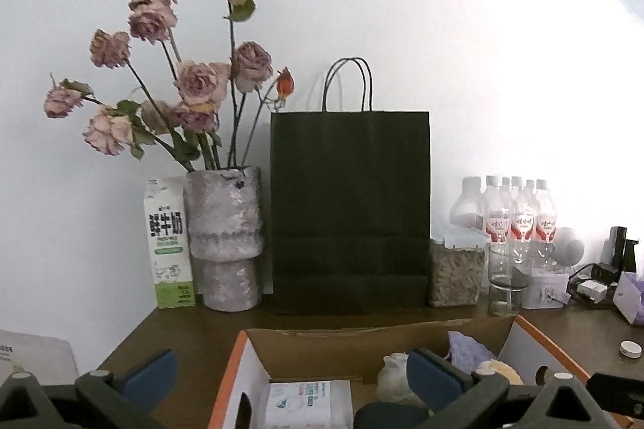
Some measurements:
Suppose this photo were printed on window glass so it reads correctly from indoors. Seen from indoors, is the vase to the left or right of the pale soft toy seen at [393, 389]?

Left

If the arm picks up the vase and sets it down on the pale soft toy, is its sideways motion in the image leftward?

No

